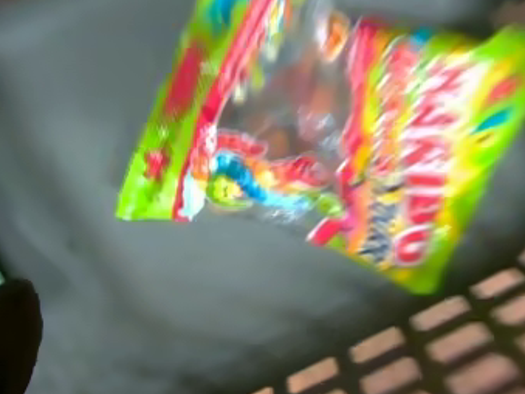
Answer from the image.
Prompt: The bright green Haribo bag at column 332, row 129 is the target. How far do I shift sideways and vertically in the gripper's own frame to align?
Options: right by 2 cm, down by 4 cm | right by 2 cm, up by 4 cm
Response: right by 2 cm, down by 4 cm

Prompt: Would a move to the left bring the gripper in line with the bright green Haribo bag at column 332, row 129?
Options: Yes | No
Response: No

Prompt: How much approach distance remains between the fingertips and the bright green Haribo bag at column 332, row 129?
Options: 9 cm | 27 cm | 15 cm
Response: 15 cm

